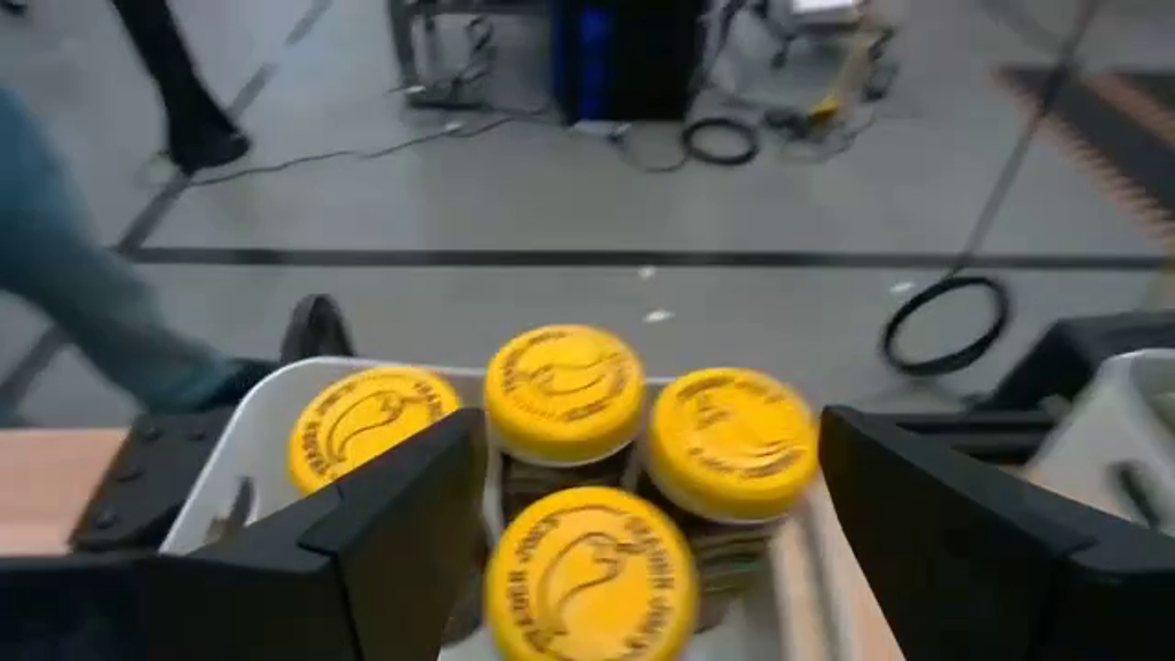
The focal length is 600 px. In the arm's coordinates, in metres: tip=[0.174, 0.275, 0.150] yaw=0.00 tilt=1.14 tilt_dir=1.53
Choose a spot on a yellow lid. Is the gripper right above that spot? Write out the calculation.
Yellow lid: at (590, 575)
Where the gripper would land: (620, 549)
Gap right in the picture ≈ -0.007 m
Gap up in the picture ≈ -0.006 m
Picture right, in the arm's axes = (cos(yaw), sin(yaw)) = (cos(0.00), sin(0.00)) = (1.000, 0.000)
Picture up, in the arm's axes = (-sin(yaw), cos(yaw)) = (0.000, 1.000)
Move = gap right · picture right + gap up · picture up = -0.007 · (1.000, 0.000) + (-0.006) · (0.000, 1.000) = (-0.007, -0.006) m
Goal = tip + move = (0.174, 0.275) + (-0.007, -0.006) = (0.167, 0.269) m
Length of the move = √((-0.007)² + (-0.006)²) = 0.009 m
Lined up (within 0.02 m)? 0.009 < 0.02, so yes
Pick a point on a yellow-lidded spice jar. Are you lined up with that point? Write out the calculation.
Yellow-lidded spice jar: at (564, 375)
Where the gripper would land: (620, 549)
Gap right in the picture ≈ -0.015 m
Gap up in the picture ≈ 0.054 m
Picture right, in the arm's axes = (cos(yaw), sin(yaw)) = (cos(0.00), sin(0.00)) = (1.000, 0.000)
Picture up, in the arm's axes = (-sin(yaw), cos(yaw)) = (0.000, 1.000)
Move = gap right · picture right + gap up · picture up = -0.015 · (1.000, 0.000) + 0.054 · (0.000, 1.000) = (-0.015, 0.054) m
Goal = tip + move = (0.174, 0.275) + (-0.015, 0.054) = (0.159, 0.329) m
Length of the move = √((-0.015)² + 0.054²) = 0.056 m
Lined up (within 0.02 m)? 0.056 ≥ 0.02, so no
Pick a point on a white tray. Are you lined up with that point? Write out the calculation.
White tray: at (790, 623)
Where the gripper would land: (620, 549)
Gap right in the picture ≈ 0.062 m
Gap up in the picture ≈ 0.006 m, ignoring height (the point only appears below the landing spot because of the viewpoint)
Picture right, in the arm's axes = (cos(yaw), sin(yaw)) = (cos(0.00), sin(0.00)) = (1.000, 0.000)
Picture up, in the arm's axes = (-sin(yaw), cos(yaw)) = (0.000, 1.000)
Move = gap right · picture right + gap up · picture up = 0.062 · (1.000, 0.000) + 0.006 · (0.000, 1.000) = (0.062, 0.006) m
Goal = tip + move = (0.174, 0.275) + (0.062, 0.006) = (0.236, 0.281) m
Length of the move = √(0.062² + 0.006²) = 0.062 m
Lined up (within 0.02 m)? 0.062 ≥ 0.02, so no
